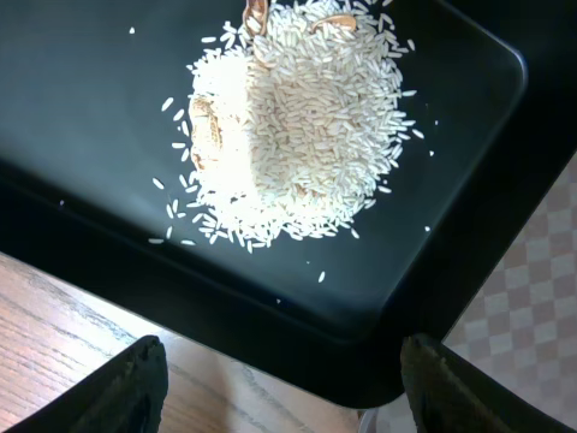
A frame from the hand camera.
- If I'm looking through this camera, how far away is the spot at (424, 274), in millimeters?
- Approximately 195 millimeters.
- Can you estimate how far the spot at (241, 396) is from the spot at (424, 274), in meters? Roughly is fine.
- Close to 0.12 meters.
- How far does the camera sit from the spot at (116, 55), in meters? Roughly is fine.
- About 0.17 meters.
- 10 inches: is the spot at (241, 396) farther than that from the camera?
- no
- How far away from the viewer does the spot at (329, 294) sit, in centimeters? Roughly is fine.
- I'd estimate 20 centimeters.
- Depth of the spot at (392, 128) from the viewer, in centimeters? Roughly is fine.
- It's 18 centimeters away.
